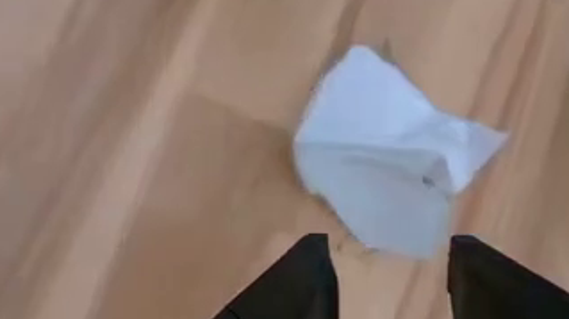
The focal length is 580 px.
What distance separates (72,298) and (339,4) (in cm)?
14.2

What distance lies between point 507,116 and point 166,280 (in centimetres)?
15.1

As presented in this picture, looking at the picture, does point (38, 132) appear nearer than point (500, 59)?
Yes

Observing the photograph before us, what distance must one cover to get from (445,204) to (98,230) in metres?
0.125

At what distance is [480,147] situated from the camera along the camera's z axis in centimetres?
22.3

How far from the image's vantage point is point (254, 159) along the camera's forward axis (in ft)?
0.687

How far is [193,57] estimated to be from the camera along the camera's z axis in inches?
8.24

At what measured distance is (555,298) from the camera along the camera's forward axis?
0.240 ft

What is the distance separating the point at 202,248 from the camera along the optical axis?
0.201 m

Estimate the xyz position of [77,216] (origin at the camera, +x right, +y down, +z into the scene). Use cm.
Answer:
(-6.6, 1.9, 19.4)

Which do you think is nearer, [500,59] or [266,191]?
[266,191]

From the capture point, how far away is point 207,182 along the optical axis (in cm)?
20.5

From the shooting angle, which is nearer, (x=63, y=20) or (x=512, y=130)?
(x=63, y=20)

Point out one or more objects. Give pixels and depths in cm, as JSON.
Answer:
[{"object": "crumpled white paper scrap", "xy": [389, 168], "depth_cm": 20.5}]

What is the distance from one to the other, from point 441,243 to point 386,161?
0.150ft

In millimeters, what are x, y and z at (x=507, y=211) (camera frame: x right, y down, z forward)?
(92, 21, 231)

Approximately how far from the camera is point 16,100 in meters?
0.194

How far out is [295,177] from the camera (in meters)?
0.212
